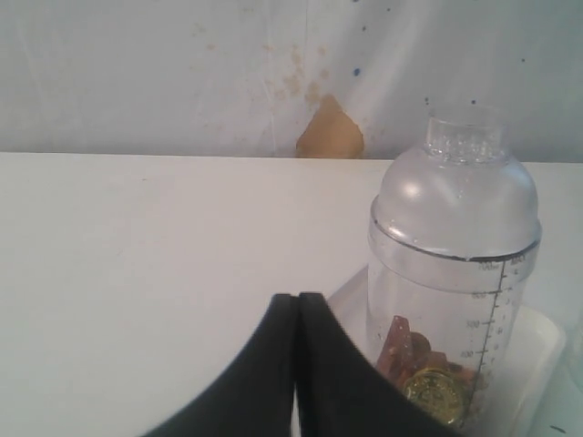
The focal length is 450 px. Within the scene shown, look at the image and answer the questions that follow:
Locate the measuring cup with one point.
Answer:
(453,274)

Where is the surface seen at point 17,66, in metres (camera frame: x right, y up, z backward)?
(-0.407, 0.198, -0.677)

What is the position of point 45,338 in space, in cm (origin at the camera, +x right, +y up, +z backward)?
(-20.7, -11.8, -38.3)

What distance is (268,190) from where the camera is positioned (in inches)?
24.88

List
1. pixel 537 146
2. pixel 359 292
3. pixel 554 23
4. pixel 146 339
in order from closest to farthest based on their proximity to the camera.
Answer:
pixel 146 339, pixel 359 292, pixel 554 23, pixel 537 146

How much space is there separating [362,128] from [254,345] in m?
0.666

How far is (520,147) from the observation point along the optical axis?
73.9 centimetres

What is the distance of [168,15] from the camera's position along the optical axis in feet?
2.076

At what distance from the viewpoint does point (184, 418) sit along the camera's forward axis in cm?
6.4

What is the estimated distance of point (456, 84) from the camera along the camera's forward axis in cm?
68.3

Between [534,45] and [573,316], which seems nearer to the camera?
[573,316]

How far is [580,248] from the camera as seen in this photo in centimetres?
50.2

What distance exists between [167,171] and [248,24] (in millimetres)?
248

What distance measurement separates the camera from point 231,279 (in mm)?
453

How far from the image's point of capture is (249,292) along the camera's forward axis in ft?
1.424

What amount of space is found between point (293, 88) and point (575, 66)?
414 mm

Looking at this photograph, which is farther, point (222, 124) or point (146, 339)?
point (222, 124)

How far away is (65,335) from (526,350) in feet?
1.257
